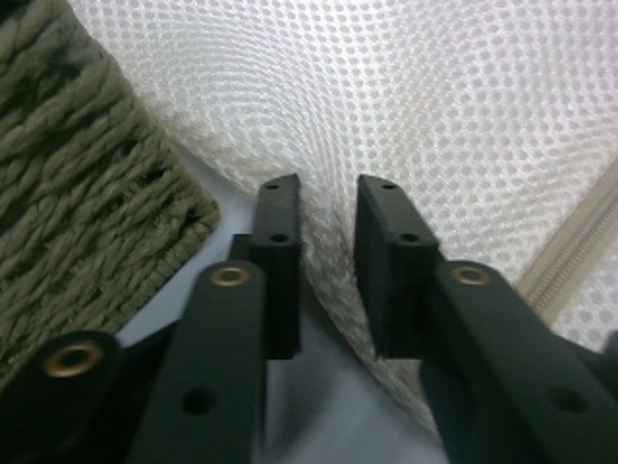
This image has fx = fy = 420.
1. Could you check if the point at (468, 203) is closer to the camera than 0.2 metres?
A. Yes B. No
A
2. How far away does the point at (586, 84) sit from the point where this was shot?
A. 0.125 metres B. 0.175 metres C. 0.345 metres D. 0.246 metres
A
3. Tell me the distance between the camera and the point at (248, 306).
A. 0.030 metres B. 0.097 metres C. 0.045 metres D. 0.066 metres
D
4. Calculate the distance from the point at (385, 147) to the point at (387, 174). Measure in metres.
0.009 metres.
5. Let me know the depth of the point at (385, 147).
A. 0.217 metres B. 0.123 metres C. 0.383 metres D. 0.069 metres
B
6. Does the point at (387, 174) lie beyond 0.19 metres of the camera?
A. Yes B. No
B
